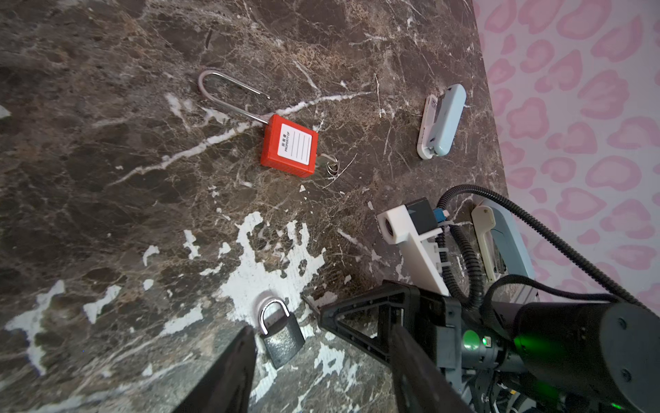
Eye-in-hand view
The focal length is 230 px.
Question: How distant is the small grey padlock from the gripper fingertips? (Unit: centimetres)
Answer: Something like 11.5 cm.

